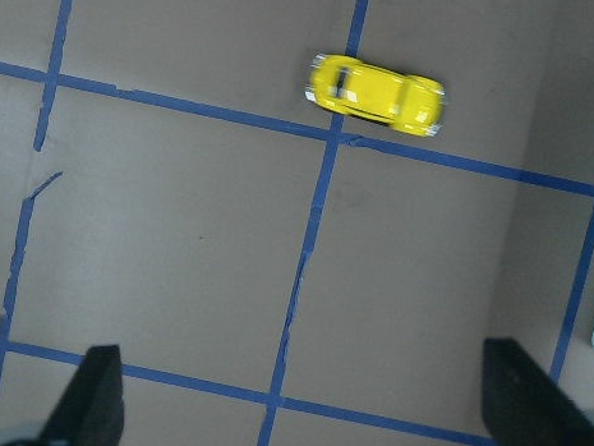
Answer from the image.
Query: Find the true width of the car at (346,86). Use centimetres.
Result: about 4.2 centimetres
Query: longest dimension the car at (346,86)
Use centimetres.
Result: about 11.3 centimetres
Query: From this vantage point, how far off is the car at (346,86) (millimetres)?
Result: about 491 millimetres
